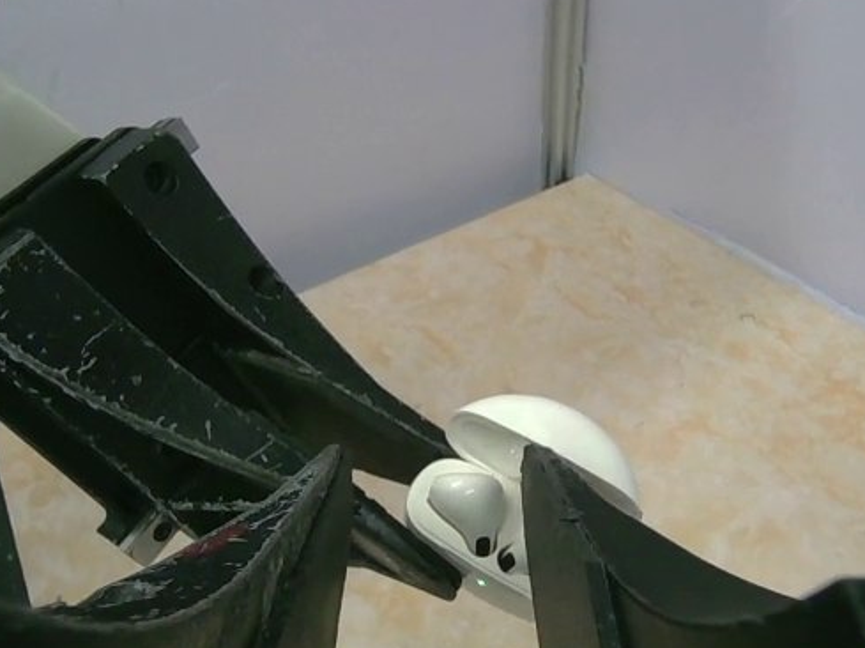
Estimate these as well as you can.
1. Find: distance between gripper tips and the white earbud located at (469, 501). Roughly is fine. Tell me briefly.
Looks like 1 cm.
